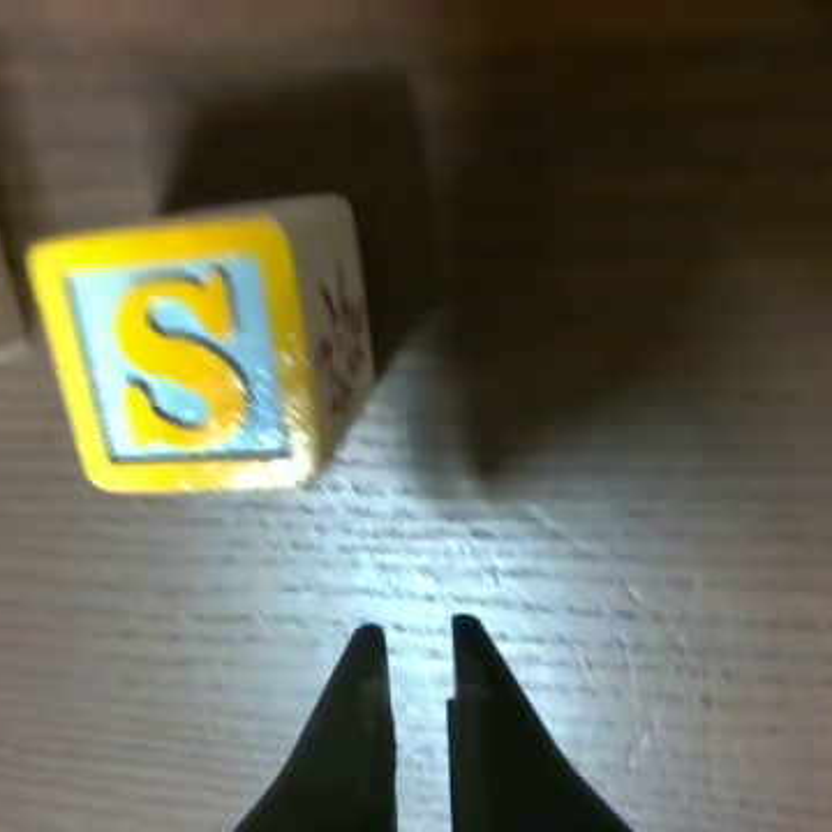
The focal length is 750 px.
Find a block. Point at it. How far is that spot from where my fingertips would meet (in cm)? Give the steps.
Where the fingertips would meet: pixel (397, 687), depth ~ 9.5 cm
Block: pixel (204, 308), depth ~ 7.8 cm
Forward = object depth - fingertip depth = 7.8 - 9.5 = -1.7 cm
Right of the fingertips ~ -2.0 cm
Down from the fingertips ~ -4.6 cm
Straight-line distance = sqrt(forward**2 + right**2 + down**2) = sqrt((-1.7)**2 + (-2.0)**2 + (-4.6)**2) = 5.3 cm
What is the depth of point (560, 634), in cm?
12.0
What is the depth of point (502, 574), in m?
0.119
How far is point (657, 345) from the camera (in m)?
0.103
